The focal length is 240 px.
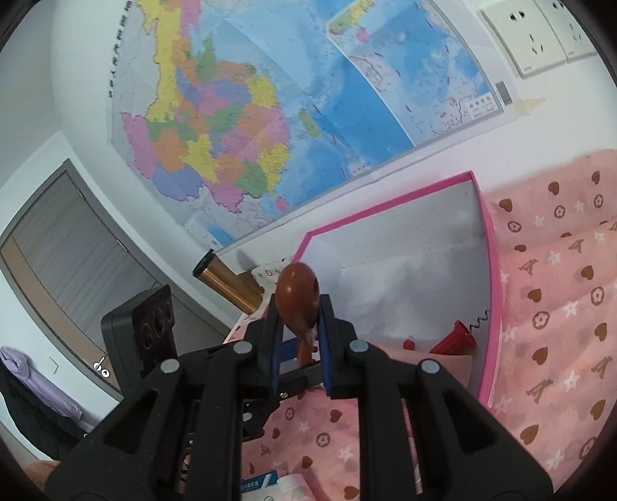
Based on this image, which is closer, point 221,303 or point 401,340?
point 401,340

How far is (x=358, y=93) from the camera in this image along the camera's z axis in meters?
0.238

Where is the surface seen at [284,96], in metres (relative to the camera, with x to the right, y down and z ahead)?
(-0.020, -0.200, 0.283)

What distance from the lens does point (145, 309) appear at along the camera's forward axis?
12.6 centimetres

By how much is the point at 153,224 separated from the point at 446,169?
1121 mm

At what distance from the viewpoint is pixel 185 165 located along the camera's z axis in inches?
19.99

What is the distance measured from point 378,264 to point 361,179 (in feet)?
0.481

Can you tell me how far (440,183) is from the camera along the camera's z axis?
0.764ft

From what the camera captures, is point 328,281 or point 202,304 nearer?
point 328,281

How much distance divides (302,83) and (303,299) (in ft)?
0.926

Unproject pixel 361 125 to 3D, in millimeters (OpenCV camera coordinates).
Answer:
(79, -148, 269)

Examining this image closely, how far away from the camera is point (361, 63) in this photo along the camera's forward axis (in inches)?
8.17

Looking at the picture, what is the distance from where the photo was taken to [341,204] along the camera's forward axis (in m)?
0.387

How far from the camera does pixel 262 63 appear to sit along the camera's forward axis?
253 mm

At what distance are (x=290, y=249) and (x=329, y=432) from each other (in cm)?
40.2

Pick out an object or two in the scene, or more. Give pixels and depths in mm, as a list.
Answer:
- copper cylinder (228, 285): 582 mm
- red corkscrew (455, 339): 178 mm
- pink box (492, 293): 117 mm
- pinkish tube (457, 368): 151 mm

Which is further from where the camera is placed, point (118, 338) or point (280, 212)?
point (280, 212)

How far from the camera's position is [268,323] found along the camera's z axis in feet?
0.303
